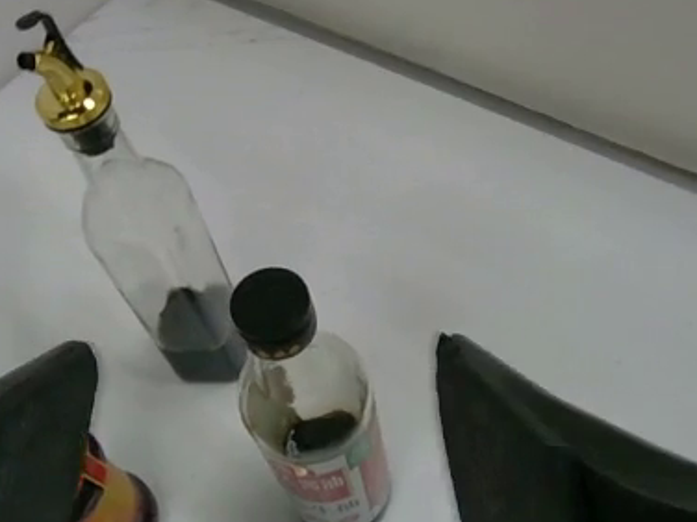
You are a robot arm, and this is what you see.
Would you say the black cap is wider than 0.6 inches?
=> yes
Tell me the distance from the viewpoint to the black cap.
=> 10.8 inches
